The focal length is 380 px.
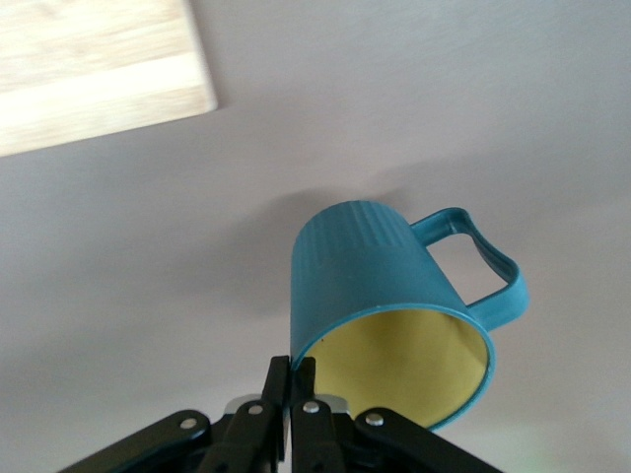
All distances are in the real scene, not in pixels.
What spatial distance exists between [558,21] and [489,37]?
1.72 inches

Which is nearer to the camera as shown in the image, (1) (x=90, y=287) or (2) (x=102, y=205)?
(2) (x=102, y=205)

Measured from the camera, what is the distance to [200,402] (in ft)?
1.198

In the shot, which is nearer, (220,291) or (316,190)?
(316,190)

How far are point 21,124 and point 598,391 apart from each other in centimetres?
53.9

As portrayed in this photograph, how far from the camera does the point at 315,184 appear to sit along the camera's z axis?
0.921ft

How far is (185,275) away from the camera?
1.011 ft

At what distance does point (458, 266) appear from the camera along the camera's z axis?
12.26 inches

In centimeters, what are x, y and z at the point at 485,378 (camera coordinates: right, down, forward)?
(6.7, 5.7, 15.2)

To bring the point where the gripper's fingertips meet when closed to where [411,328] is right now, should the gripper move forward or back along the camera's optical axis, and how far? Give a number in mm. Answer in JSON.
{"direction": "forward", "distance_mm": 41}

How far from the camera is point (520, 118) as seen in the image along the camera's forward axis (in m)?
0.265

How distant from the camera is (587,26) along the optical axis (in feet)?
0.796

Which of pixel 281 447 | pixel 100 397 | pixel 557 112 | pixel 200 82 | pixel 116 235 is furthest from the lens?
pixel 100 397

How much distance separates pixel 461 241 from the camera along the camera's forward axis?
0.302m

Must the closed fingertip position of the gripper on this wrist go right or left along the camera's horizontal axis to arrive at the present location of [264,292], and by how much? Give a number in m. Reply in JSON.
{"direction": "left", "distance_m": 0.033}

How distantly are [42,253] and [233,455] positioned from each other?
0.285 metres

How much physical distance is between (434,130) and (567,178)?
111mm

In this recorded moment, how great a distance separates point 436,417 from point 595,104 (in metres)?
0.241

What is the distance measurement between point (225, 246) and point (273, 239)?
38mm

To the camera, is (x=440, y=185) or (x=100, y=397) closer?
(x=440, y=185)

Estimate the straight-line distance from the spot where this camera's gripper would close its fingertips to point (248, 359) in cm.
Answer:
19.6

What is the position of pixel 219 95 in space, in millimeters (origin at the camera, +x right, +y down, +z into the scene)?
(-66, -95, 253)

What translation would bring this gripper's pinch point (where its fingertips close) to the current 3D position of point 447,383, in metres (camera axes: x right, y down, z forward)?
(0.069, 0.006, 0.007)

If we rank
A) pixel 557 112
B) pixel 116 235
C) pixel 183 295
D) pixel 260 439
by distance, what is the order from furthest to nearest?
pixel 183 295 → pixel 116 235 → pixel 557 112 → pixel 260 439

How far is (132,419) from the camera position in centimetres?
37.0

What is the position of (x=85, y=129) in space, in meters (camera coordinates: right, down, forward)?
(-0.153, -0.071, 0.248)

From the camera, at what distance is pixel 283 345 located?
0.340 meters
